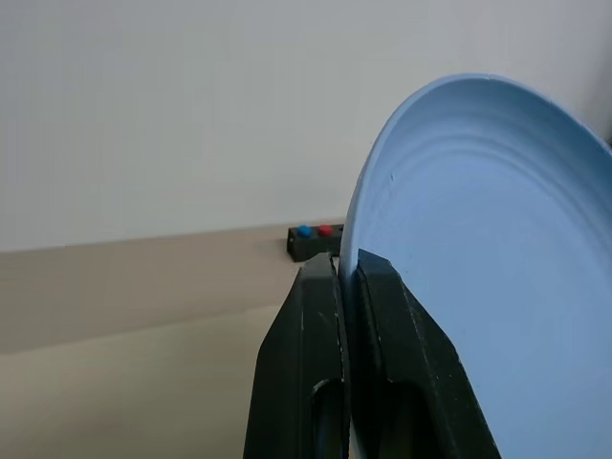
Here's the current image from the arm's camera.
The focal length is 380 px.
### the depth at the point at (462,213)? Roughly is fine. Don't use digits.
Fourteen centimetres.

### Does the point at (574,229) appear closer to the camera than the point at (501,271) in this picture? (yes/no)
No.

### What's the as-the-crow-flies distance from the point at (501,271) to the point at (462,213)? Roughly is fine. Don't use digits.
Three centimetres.

